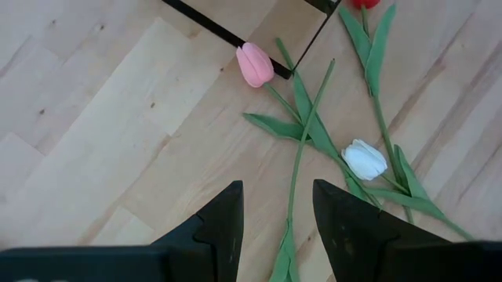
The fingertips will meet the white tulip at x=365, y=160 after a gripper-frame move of 4.1 inches right, 1.9 inches down and 5.6 inches forward.
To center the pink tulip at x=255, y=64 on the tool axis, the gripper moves 0.3 inches left and 1.7 inches up.
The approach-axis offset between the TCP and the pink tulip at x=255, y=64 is 6.7 inches.
